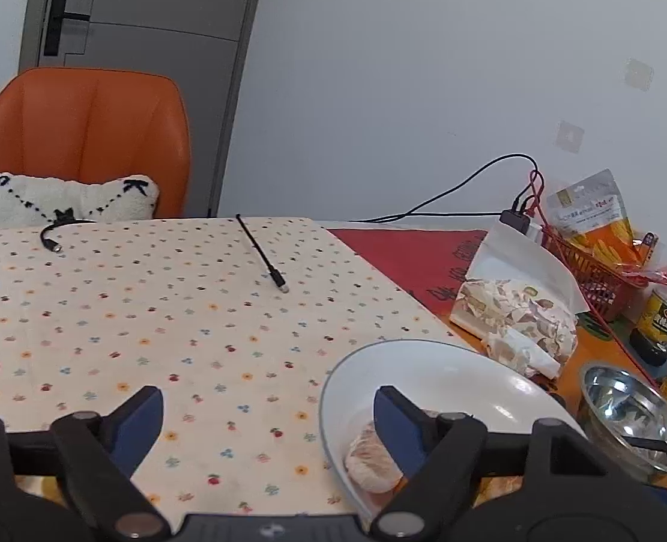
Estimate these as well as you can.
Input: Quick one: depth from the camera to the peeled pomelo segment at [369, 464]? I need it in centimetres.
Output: around 21.6cm
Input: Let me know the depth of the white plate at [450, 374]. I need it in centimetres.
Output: around 32.8cm
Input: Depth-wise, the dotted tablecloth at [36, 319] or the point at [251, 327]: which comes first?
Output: the dotted tablecloth at [36, 319]
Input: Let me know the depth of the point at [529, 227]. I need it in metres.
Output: around 0.680m
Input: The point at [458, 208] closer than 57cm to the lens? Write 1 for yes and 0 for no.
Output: 0
